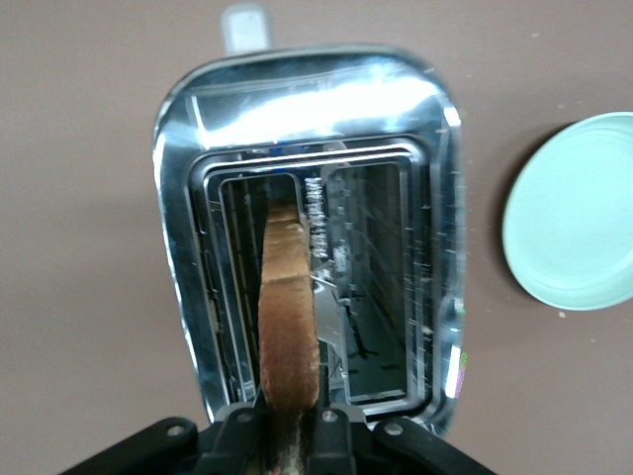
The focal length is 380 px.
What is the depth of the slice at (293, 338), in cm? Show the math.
True size: about 1.9 cm
Edges: (259, 340), (316, 338)
Apparent size = sqrt((316 - 259)^2 + (340 - 338)^2) = 57 px
Distance from the camera = focal length * true size / apparent size = 380 * 1.9 / 57 = 12.7 cm
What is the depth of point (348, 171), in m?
0.190
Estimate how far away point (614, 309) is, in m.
0.436
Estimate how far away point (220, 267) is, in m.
0.190
